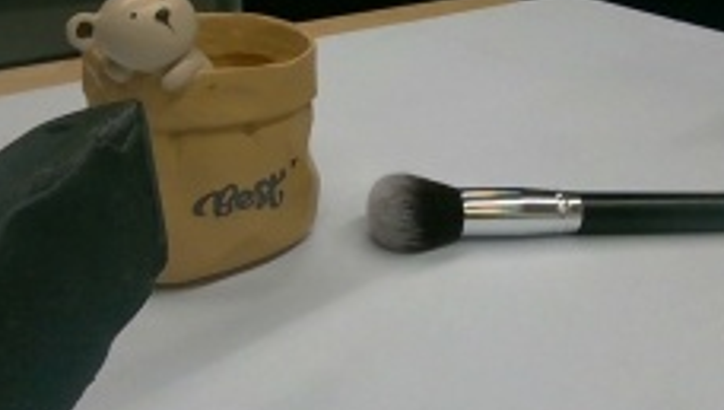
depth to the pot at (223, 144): 22.9 centimeters
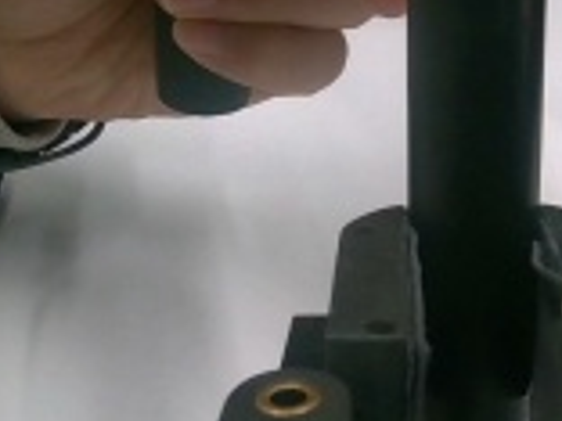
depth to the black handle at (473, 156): 7.9 centimeters
